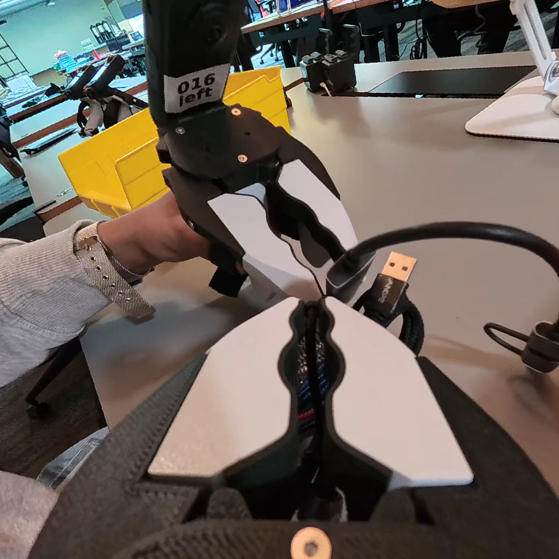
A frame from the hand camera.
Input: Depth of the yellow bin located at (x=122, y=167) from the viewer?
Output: 40.2 cm.
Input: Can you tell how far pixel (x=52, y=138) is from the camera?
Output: 139.8 cm.
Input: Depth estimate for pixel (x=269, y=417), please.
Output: 7.4 cm.
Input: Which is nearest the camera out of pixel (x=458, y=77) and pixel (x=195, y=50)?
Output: Pixel (x=195, y=50).
